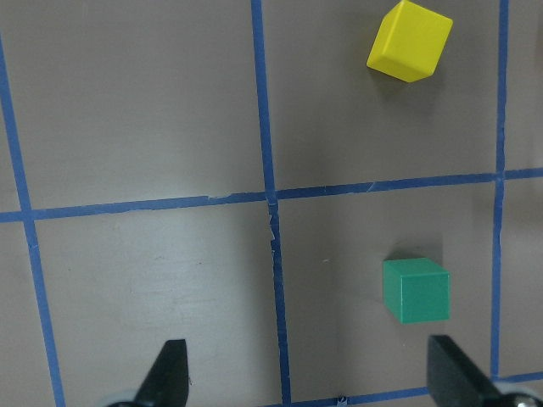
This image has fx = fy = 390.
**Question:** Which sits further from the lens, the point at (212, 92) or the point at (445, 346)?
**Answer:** the point at (212, 92)

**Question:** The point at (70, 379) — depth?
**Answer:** 411 millimetres

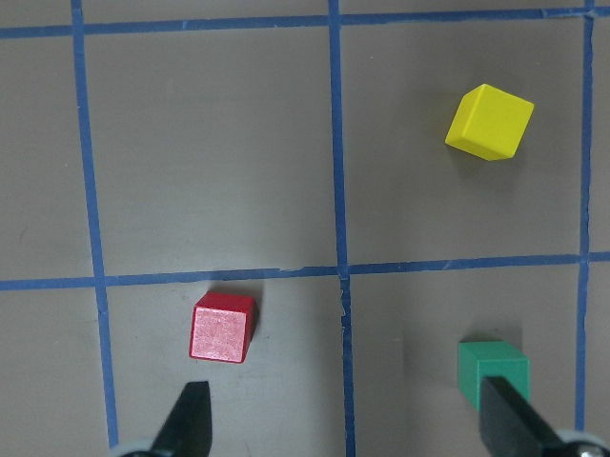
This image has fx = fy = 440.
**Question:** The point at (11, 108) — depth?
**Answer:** 413 millimetres

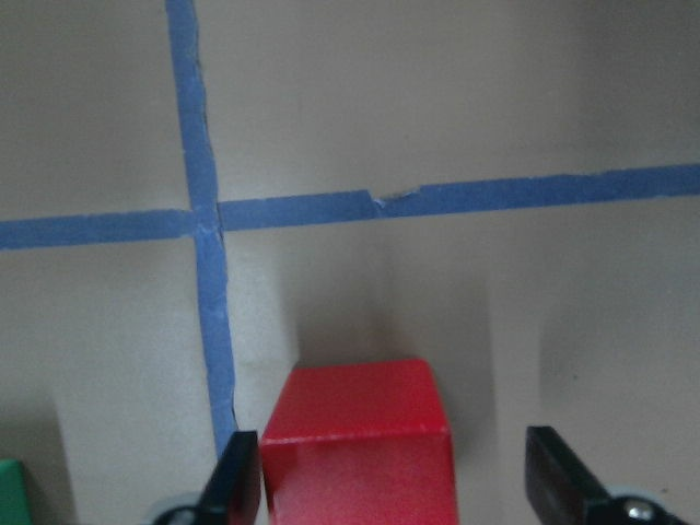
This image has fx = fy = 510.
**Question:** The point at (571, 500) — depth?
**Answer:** 117 millimetres

